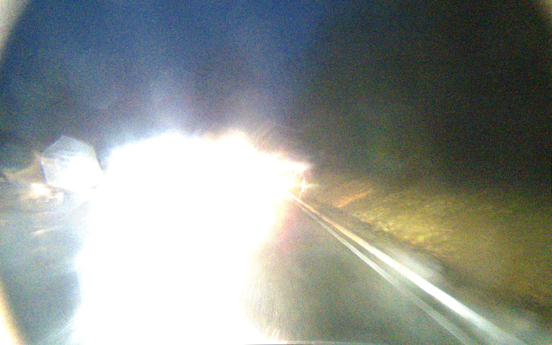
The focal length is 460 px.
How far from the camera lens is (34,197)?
17.3m

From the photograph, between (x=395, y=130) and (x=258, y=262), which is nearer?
(x=258, y=262)

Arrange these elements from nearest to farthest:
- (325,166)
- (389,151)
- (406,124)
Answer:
(406,124), (389,151), (325,166)

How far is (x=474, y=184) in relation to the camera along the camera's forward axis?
38.3 feet

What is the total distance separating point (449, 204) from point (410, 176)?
325 inches

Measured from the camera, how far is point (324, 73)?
32.7m

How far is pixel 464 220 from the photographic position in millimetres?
9325

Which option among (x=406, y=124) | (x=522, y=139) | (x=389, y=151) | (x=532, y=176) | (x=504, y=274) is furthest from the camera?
(x=389, y=151)

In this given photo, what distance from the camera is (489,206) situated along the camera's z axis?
9300 mm

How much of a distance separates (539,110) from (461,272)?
710cm

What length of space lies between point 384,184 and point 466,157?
4.93 m

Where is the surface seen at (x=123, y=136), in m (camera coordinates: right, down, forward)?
(-19.40, -3.92, 57.33)

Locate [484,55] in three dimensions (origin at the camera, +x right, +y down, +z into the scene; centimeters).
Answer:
(625, -336, 1427)

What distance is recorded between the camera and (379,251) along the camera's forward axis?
29.6ft

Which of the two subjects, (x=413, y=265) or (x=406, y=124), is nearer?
(x=413, y=265)

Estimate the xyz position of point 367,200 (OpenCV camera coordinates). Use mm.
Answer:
(3411, 1162, 18281)

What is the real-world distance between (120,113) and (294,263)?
53.5 metres

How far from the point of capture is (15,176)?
56.9ft

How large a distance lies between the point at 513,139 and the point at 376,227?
14.5 feet

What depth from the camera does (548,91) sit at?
44.1 ft

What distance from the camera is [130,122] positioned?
57640 mm

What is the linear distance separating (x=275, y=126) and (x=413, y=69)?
3504 cm

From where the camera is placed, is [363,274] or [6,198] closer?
[363,274]
